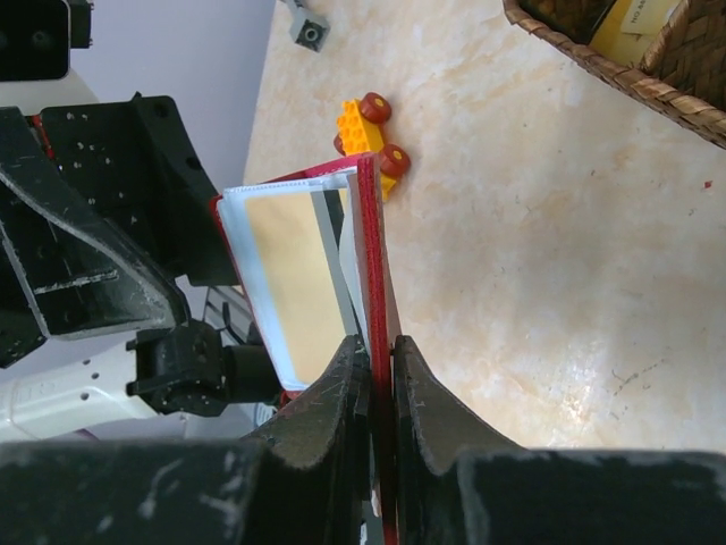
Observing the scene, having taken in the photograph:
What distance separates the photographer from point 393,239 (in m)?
0.425

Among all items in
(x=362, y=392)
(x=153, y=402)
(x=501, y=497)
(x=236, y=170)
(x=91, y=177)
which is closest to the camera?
(x=501, y=497)

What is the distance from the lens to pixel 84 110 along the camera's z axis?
0.233 meters

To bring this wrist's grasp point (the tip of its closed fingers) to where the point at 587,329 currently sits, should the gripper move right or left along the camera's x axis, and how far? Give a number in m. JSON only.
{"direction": "right", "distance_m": 0.120}

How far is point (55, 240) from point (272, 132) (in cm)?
49.2

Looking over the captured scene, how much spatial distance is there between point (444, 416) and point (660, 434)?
0.203m

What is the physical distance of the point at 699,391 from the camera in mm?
217

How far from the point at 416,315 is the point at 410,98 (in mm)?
189

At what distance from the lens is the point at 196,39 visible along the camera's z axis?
0.719 m

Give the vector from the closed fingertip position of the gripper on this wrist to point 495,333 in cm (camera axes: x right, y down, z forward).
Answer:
(8.2, 1.9, 17.3)

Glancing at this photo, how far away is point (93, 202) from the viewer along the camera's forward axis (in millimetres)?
217

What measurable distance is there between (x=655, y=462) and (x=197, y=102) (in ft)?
2.616

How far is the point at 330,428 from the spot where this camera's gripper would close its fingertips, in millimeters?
71

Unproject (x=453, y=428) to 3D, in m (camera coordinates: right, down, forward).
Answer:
(0.015, 0.025, 0.078)

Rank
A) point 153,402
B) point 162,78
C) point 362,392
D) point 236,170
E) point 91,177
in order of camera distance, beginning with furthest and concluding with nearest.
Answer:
point 236,170
point 162,78
point 153,402
point 91,177
point 362,392

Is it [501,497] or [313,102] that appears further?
[313,102]

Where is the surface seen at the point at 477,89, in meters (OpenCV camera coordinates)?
(0.085, -0.135, 0.358)

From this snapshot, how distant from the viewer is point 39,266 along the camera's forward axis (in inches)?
8.00

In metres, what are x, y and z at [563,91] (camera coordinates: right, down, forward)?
(0.124, -0.112, 0.295)

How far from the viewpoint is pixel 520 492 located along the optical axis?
1.22 inches

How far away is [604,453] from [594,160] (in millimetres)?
278

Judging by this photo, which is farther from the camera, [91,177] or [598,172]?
[598,172]

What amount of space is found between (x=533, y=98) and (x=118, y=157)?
0.246m

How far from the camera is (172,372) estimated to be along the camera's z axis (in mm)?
455

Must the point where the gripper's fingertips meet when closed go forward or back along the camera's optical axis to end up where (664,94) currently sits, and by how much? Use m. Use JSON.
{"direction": "forward", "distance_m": 0.020}

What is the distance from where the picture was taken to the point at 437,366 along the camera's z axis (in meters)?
0.363

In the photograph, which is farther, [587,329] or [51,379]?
[51,379]
